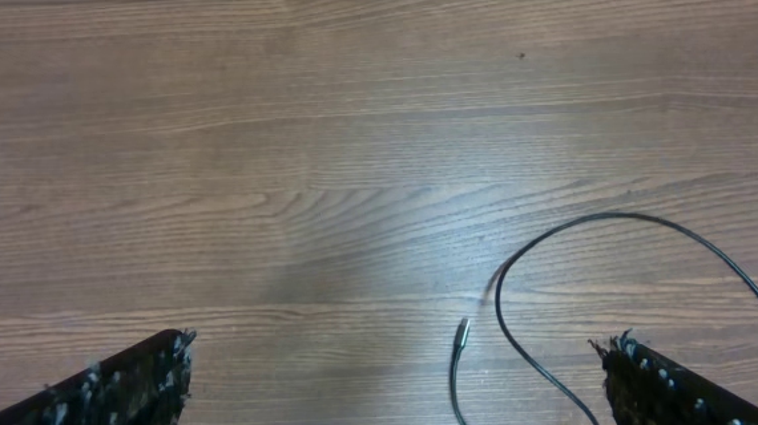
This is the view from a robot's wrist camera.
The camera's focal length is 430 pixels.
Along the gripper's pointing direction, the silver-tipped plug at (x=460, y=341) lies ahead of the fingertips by 27.9 centimetres.
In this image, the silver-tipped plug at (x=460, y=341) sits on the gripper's right.
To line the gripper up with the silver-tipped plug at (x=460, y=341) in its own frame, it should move 5.9 centimetres to the right and 26.0 centimetres down.
